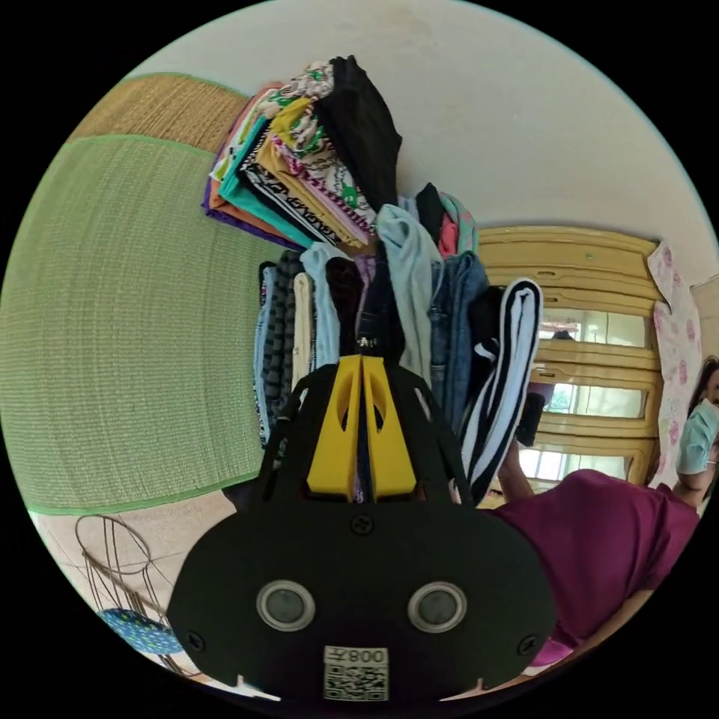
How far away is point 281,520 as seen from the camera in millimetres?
47

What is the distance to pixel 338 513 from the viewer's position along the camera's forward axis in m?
0.050

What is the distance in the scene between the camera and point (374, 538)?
1.73 inches

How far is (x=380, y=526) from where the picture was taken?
47 mm

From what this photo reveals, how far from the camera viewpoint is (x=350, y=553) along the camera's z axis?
0.041 m

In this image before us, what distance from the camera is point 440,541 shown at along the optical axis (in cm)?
4.2

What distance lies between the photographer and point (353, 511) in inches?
1.98

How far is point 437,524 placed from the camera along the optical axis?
0.046 metres

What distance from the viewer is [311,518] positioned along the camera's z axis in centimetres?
4.8
